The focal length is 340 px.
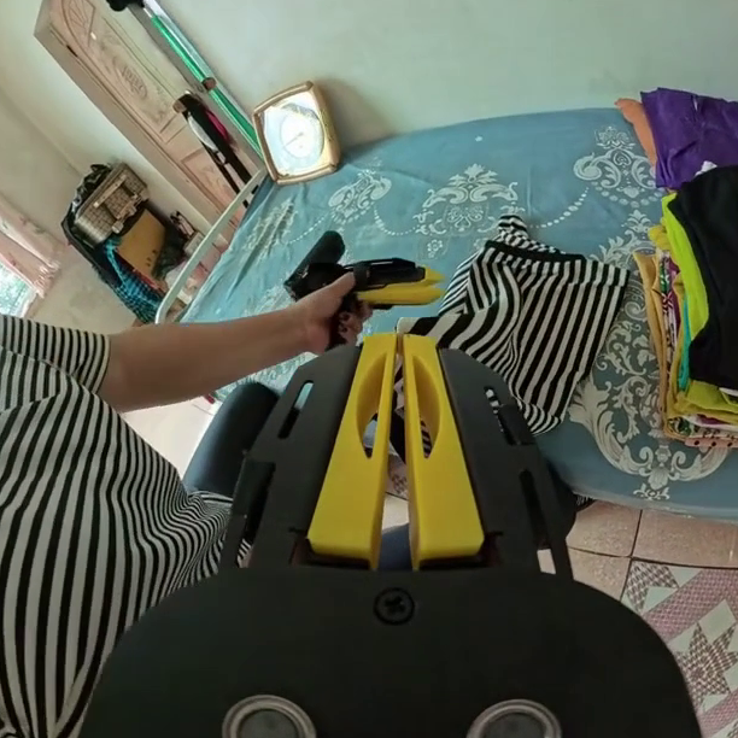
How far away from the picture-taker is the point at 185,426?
2.62 metres

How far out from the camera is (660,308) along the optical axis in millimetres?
505

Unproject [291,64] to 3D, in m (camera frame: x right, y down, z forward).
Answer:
(-0.396, -1.400, 1.156)

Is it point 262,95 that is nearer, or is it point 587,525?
point 587,525

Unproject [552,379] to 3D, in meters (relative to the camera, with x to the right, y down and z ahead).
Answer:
(0.354, 0.024, 0.592)

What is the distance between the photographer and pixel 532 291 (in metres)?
0.68

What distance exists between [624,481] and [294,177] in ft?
6.07

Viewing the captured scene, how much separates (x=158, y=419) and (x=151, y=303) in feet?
3.91

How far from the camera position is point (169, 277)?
2.85 meters

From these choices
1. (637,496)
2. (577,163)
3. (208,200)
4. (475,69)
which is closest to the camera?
(637,496)

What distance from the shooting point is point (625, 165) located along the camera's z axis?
702 millimetres

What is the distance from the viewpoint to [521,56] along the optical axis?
0.81 m

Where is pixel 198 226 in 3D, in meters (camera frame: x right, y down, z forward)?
(-1.666, -1.336, 2.845)

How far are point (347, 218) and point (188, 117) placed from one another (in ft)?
4.11

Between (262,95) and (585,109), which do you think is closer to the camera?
(585,109)

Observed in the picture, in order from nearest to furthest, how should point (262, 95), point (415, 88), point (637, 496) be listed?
point (637, 496) → point (415, 88) → point (262, 95)

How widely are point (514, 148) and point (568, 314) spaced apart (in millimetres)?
731

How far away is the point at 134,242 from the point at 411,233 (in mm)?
2991

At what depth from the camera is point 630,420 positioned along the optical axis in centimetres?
48.5

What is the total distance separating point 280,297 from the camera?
1.16 meters

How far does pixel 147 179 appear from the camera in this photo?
2369mm

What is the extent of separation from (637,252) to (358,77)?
1337mm

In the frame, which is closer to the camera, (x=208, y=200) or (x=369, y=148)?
(x=369, y=148)
